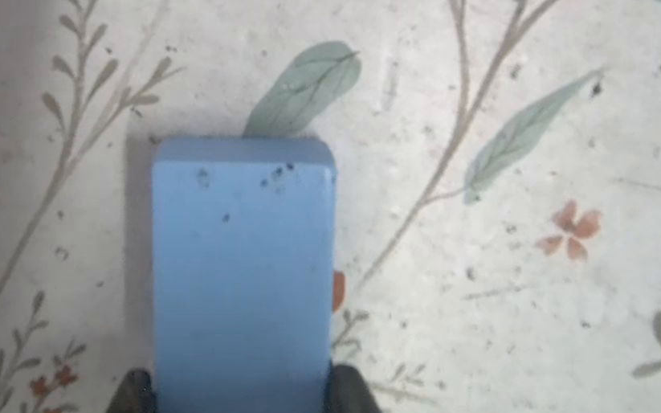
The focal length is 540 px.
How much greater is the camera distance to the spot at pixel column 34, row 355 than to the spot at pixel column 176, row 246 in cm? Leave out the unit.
2
